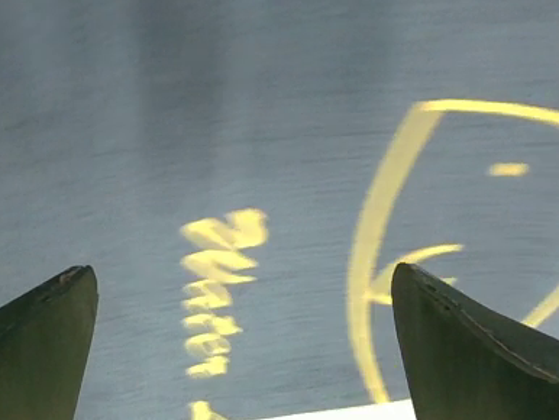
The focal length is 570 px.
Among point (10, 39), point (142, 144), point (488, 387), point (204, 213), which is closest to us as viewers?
point (488, 387)

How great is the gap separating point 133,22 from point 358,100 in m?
0.077

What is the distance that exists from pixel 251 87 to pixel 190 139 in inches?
1.04

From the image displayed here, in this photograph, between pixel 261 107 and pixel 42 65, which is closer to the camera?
pixel 42 65

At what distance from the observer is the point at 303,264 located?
227 millimetres

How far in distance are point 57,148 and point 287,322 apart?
0.395ft

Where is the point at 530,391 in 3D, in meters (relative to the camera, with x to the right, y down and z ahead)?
(0.034, 0.025, 0.079)

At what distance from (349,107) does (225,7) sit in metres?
0.054

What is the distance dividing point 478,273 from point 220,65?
0.487 ft

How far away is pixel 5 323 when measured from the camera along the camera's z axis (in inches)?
3.90

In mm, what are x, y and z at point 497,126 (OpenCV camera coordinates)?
(79, -30, 211)

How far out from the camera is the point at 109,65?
0.167 metres

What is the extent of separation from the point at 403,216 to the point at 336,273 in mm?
35

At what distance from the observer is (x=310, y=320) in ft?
0.808

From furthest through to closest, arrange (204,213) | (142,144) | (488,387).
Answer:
(204,213), (142,144), (488,387)

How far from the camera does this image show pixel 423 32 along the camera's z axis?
18.5cm

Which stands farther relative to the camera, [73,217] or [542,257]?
[542,257]

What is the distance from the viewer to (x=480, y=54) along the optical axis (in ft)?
0.634

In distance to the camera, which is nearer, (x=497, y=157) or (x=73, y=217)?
(x=73, y=217)

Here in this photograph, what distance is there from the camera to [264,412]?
270 mm

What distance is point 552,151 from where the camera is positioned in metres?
0.222

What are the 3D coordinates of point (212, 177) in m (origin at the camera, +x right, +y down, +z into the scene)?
(-0.024, -0.011, 0.196)

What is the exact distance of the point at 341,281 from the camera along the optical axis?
237 millimetres
